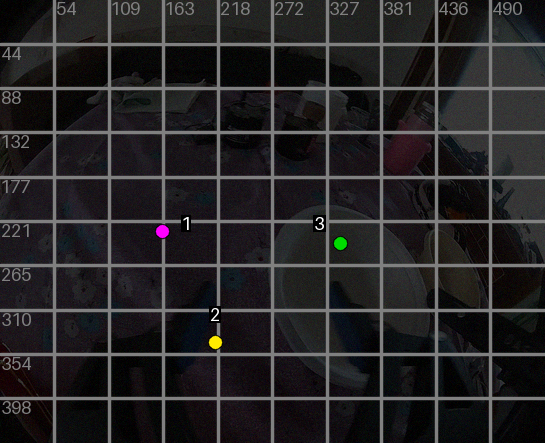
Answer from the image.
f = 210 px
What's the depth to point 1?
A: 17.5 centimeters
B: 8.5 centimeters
A
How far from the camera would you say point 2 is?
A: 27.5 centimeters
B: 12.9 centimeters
B
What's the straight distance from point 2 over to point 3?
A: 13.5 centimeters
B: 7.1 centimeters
A
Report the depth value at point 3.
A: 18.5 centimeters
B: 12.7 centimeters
A
